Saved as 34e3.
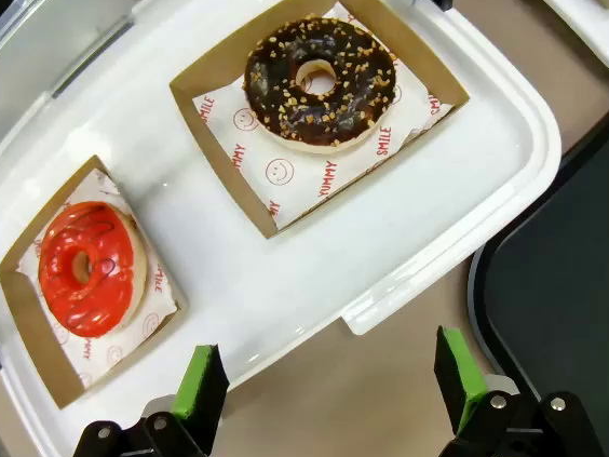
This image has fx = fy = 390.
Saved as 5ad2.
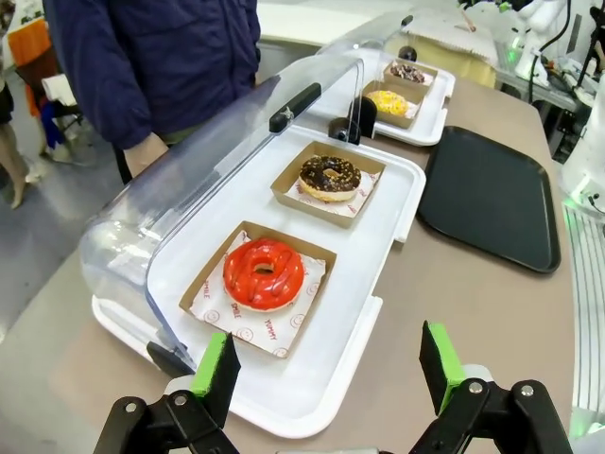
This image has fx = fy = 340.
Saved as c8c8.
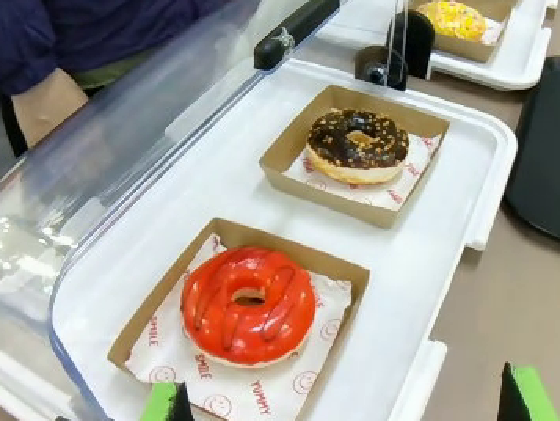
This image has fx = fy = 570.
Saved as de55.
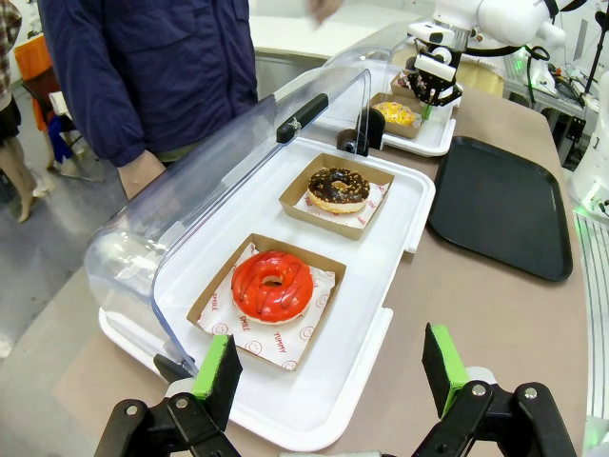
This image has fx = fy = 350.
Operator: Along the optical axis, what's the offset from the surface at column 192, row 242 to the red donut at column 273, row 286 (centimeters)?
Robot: -8.0
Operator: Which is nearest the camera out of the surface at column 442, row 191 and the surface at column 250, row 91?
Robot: surface at column 442, row 191
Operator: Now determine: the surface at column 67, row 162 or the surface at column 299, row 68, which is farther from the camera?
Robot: surface at column 67, row 162
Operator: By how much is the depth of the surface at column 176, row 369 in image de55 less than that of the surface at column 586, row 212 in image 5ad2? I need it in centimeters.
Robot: 46.6
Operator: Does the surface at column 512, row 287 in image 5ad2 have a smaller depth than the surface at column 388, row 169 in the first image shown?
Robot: No
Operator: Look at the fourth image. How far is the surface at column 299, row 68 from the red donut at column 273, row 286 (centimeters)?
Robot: 102.4
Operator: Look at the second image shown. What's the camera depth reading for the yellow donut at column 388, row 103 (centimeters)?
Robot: 67.9
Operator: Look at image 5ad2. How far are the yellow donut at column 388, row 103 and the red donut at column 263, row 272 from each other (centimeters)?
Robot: 48.4
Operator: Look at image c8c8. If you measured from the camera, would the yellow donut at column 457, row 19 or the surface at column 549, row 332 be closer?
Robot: surface at column 549, row 332
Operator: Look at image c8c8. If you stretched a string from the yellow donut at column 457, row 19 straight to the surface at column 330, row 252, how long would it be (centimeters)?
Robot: 41.0
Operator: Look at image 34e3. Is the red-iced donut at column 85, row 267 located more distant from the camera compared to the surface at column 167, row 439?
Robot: Yes
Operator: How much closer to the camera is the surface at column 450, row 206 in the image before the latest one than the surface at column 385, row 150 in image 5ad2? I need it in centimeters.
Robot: 13.5
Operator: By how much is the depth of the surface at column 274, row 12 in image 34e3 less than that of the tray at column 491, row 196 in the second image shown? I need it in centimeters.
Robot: 31.1
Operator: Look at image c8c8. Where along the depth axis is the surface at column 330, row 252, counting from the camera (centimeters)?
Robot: 45.3
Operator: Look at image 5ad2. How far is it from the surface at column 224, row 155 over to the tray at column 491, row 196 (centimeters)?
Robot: 48.4
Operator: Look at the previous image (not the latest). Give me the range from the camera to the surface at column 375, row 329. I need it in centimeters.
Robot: 40.1
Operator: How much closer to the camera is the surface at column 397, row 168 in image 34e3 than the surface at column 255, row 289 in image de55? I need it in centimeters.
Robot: 13.1
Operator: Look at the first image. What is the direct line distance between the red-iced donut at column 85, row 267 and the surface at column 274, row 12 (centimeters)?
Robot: 21.8
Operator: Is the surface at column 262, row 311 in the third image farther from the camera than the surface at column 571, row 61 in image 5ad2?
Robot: No
